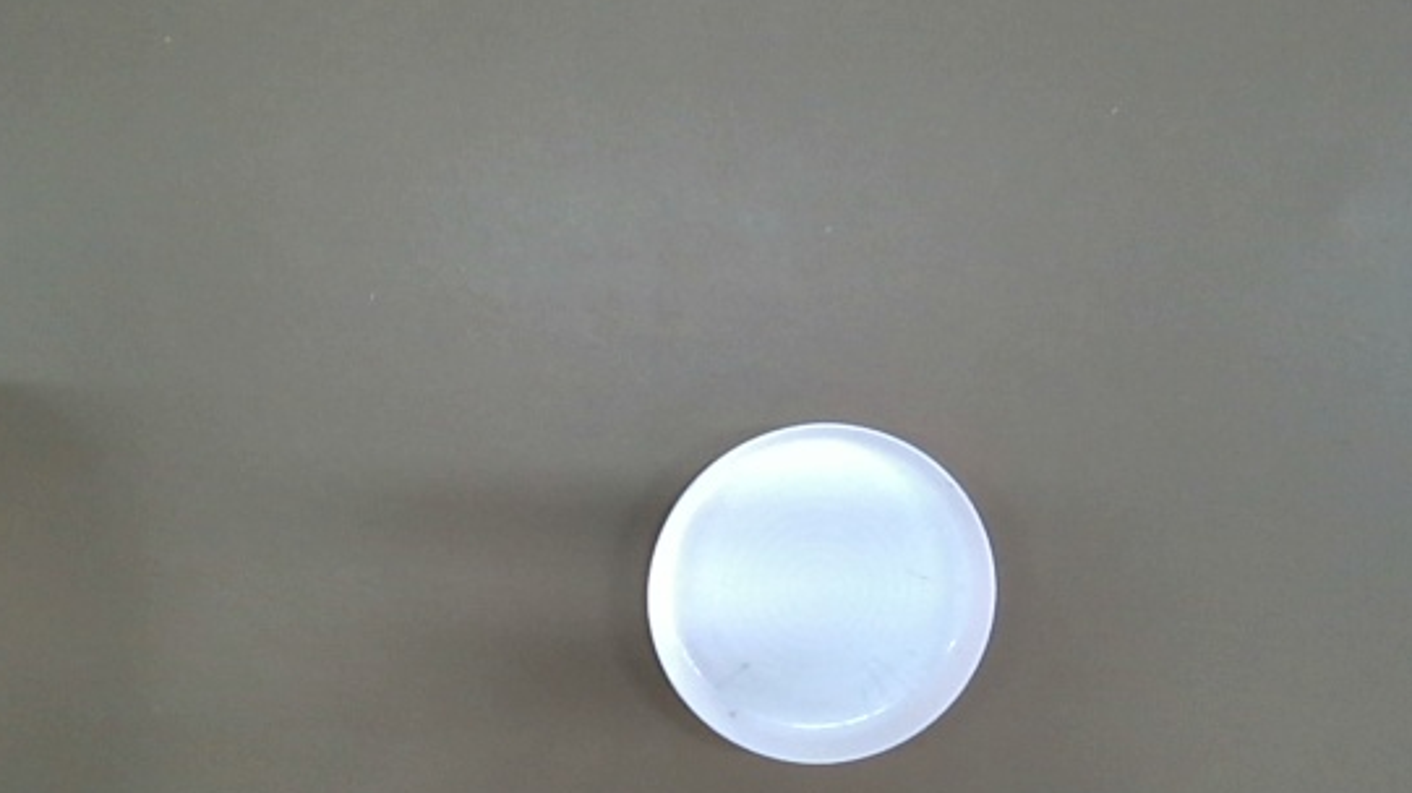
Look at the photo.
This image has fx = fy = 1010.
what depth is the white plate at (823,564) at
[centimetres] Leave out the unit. 54.7
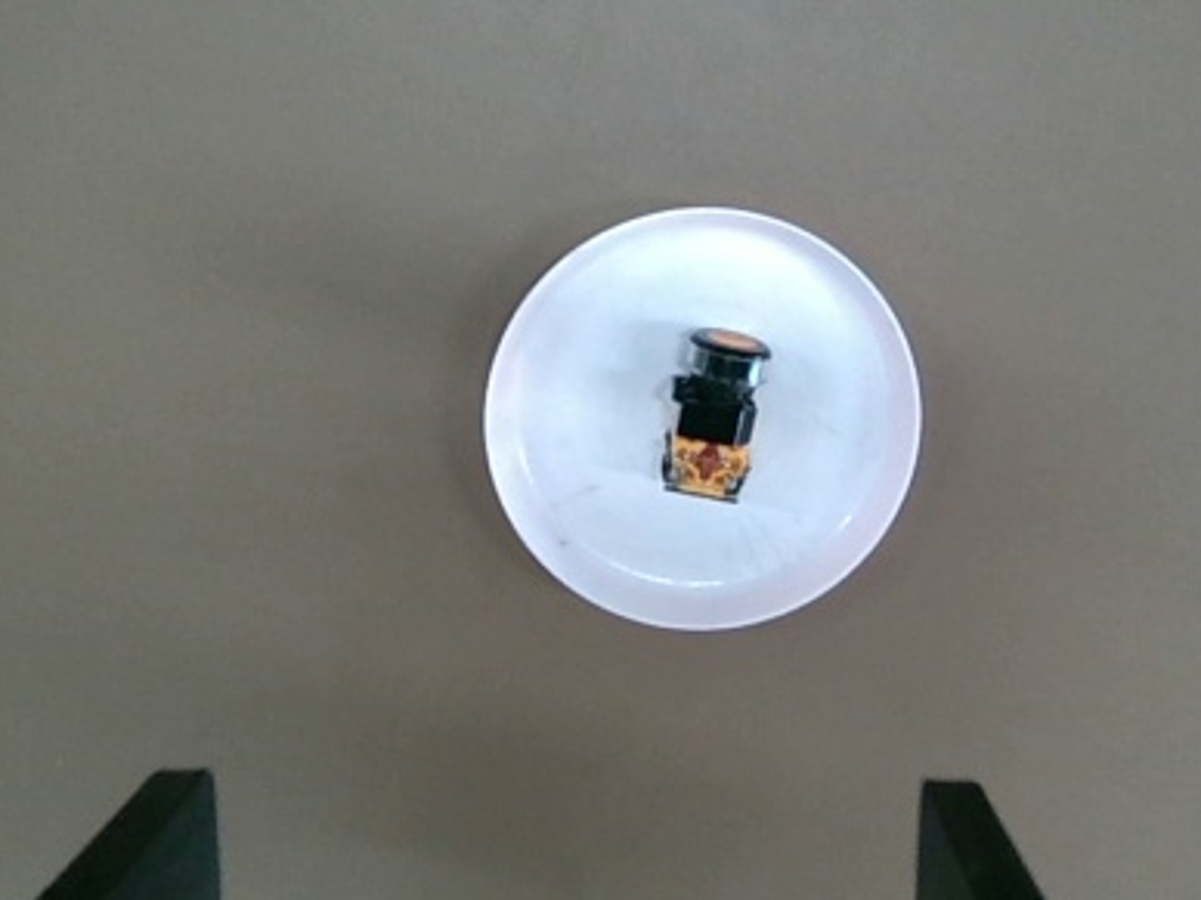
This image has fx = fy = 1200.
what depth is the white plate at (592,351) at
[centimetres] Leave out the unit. 51.3
